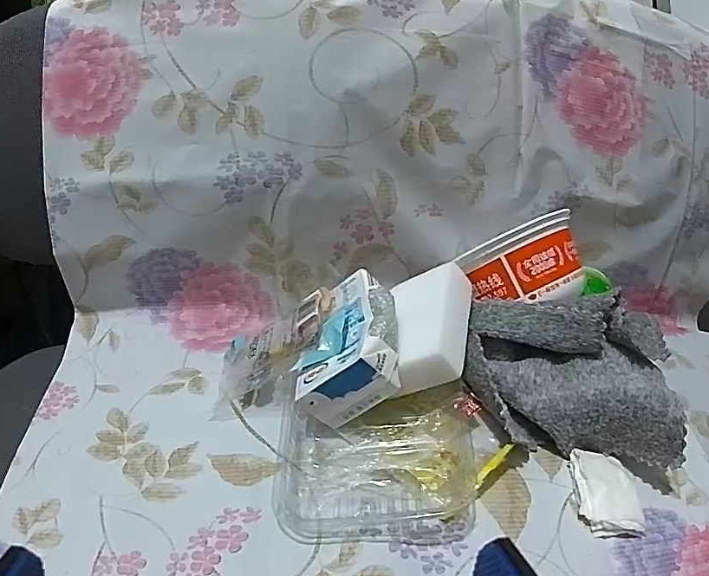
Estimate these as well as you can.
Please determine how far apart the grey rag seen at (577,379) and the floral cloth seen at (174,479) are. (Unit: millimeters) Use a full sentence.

The vector from the grey rag seen at (577,379) to the floral cloth seen at (174,479) has a length of 314 millimeters.

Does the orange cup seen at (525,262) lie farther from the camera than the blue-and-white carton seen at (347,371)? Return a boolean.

true

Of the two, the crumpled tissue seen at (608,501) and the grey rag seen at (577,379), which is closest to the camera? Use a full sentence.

The crumpled tissue seen at (608,501) and the grey rag seen at (577,379) differ in depth, and the closer of them is the crumpled tissue.

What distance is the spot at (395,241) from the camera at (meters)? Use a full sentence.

The spot at (395,241) lies at roughly 0.526 meters from the camera.

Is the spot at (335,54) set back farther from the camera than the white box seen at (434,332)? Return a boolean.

true

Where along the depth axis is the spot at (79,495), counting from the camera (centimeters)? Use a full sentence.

The estimated depth of the spot at (79,495) from the camera is 33.4 centimeters.

